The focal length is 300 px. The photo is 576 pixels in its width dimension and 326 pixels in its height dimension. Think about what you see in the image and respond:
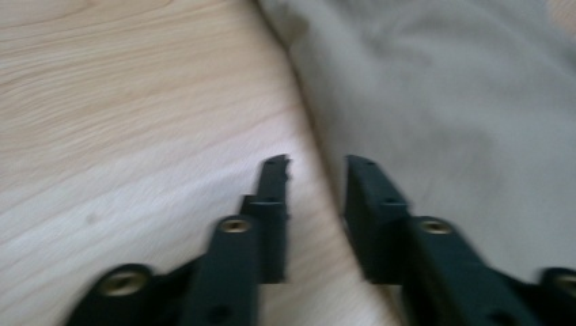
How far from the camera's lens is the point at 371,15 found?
18.7 centimetres

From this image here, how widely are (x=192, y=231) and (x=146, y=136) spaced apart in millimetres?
46

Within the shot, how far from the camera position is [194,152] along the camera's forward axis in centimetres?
12.8

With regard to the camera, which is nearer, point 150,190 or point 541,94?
point 150,190

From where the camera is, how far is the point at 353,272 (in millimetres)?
121

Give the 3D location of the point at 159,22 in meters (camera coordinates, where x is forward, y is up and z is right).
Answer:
(0.156, 0.075, -0.069)

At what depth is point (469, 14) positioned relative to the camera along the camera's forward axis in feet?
0.714

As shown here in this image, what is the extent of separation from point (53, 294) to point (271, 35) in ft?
0.509

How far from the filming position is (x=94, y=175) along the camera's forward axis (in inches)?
4.45

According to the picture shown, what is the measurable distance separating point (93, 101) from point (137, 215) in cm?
5.7

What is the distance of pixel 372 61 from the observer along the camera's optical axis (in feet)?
0.566

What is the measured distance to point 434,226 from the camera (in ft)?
0.230

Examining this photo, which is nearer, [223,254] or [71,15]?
[223,254]

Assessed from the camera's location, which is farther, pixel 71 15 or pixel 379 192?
pixel 71 15

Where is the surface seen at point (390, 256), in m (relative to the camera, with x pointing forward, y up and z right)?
(0.075, -0.024, 0.026)

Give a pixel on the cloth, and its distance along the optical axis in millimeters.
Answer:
[440, 101], 172 millimeters

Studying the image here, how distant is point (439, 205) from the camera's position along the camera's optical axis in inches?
5.32

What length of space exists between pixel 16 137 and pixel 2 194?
0.076ft
